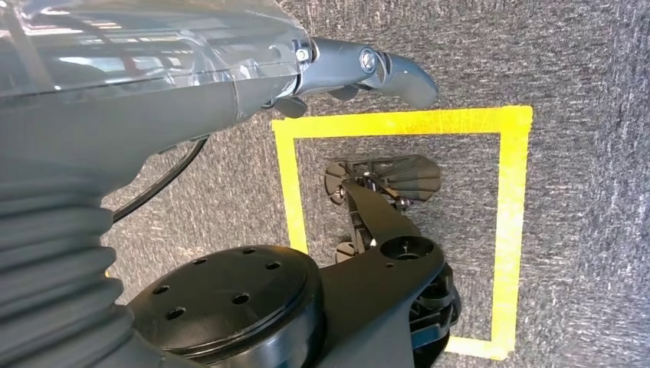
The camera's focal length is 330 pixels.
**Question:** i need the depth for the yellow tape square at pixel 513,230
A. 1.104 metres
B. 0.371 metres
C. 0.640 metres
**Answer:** C

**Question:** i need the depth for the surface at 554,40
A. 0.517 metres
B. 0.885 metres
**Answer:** A

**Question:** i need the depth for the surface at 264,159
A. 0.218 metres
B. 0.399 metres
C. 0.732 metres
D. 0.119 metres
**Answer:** C

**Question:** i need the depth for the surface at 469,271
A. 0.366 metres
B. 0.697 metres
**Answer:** B

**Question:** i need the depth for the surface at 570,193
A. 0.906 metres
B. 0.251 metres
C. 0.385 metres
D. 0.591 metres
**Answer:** D

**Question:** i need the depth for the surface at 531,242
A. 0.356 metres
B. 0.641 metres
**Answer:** B

